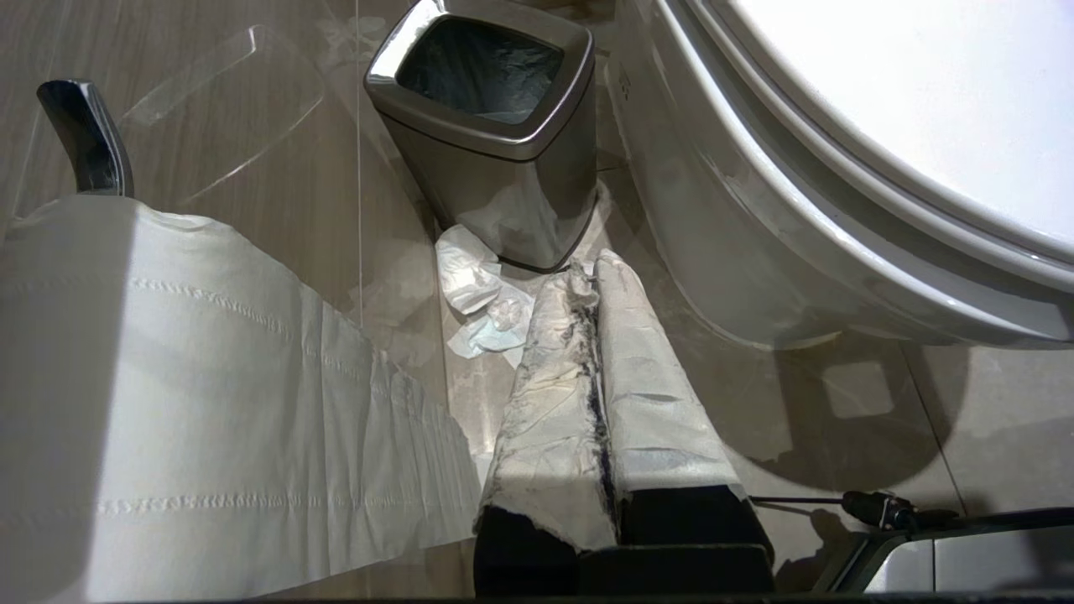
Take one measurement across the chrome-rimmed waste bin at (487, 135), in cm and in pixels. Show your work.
True span ≈ 23.8 cm
Endpoints: (391, 135), (596, 135)
Span in pixels = 596 - 391 = 205 px
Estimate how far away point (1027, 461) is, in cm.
64.8
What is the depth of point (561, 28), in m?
0.57
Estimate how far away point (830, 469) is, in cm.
65.5
